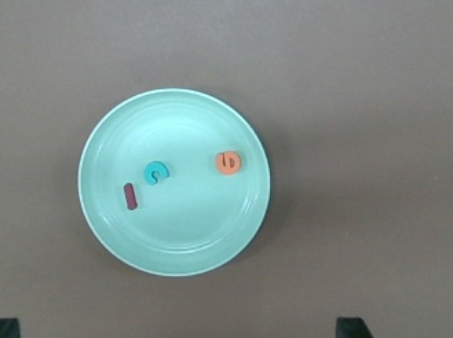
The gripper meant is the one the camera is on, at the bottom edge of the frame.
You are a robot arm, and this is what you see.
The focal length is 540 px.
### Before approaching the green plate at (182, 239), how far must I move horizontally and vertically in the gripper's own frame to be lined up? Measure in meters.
left by 0.024 m, then down by 0.094 m

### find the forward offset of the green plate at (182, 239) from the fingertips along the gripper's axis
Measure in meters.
0.405 m

